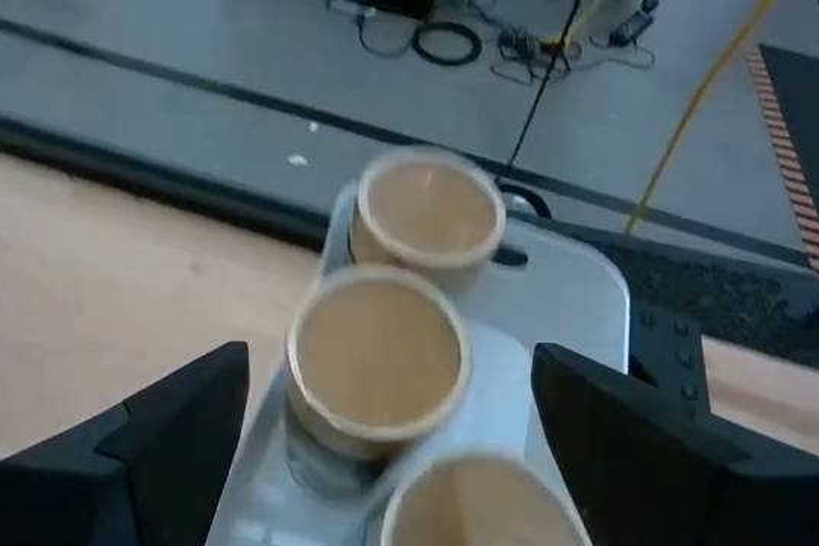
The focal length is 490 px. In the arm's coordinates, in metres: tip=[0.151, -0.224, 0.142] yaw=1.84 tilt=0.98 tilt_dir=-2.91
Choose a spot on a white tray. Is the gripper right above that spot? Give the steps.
White tray: pixel (584, 304)
Spot straight below the gripper: (370, 424)
Gap right in the picture: about 0.112 m
Gap up in the picture: about 0.078 m
Picture right, in the arm's axes = (cos(yaw), sin(yaw)) = (cos(1.84), sin(1.84)) = (-0.266, 0.964)
Picture up, in the arm's axes = (-sin(yaw), cos(yaw)) = (-0.964, -0.266)
Move = gap right * picture right + gap up * picture up = 0.112 * (-0.266, 0.964) + 0.078 * (-0.964, -0.266) = (-0.105, 0.087) m
New position = tip + move = (0.151, -0.224) + (-0.105, 0.087) = (0.046, -0.137) m
Length of the move = sqrt((-0.105)^2 + 0.087^2) = 0.136 m
Lined up (within 0.02 m)? 0.136 >= 0.02, so no
